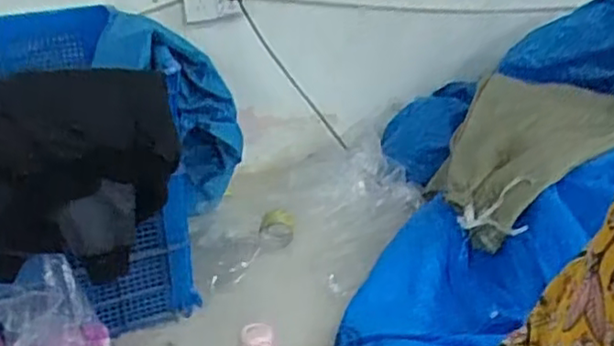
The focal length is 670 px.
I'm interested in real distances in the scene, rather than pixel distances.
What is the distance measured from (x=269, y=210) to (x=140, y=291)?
18.09 inches

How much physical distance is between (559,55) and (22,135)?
4.582 feet

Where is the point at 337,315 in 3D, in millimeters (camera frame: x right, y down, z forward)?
(66, 304, 1425)

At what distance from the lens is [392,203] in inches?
65.89

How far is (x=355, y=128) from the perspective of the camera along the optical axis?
6.651ft

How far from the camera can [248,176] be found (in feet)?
6.540

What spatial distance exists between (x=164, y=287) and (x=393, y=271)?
1.606 feet

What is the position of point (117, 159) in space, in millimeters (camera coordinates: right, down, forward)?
(-332, -24, 1171)

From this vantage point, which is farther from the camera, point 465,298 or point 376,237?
point 376,237

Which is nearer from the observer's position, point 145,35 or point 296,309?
point 145,35

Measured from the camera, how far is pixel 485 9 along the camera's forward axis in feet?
7.078

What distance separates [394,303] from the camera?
4.530 ft

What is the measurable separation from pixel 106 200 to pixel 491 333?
711 millimetres

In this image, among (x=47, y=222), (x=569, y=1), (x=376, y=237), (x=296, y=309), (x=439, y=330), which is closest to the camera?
(x=47, y=222)

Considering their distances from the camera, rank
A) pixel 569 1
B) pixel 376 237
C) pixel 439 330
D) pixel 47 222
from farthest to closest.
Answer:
pixel 569 1
pixel 376 237
pixel 439 330
pixel 47 222

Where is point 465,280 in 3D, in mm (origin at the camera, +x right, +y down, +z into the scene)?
(326, 221, 1375)

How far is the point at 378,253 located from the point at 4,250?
806 mm

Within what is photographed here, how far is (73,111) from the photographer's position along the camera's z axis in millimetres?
1063

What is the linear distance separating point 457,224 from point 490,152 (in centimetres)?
22.0

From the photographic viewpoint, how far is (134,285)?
133.3 cm

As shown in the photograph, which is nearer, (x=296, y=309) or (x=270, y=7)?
(x=296, y=309)

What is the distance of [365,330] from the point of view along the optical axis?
132.3 centimetres

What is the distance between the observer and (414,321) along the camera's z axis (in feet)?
4.366
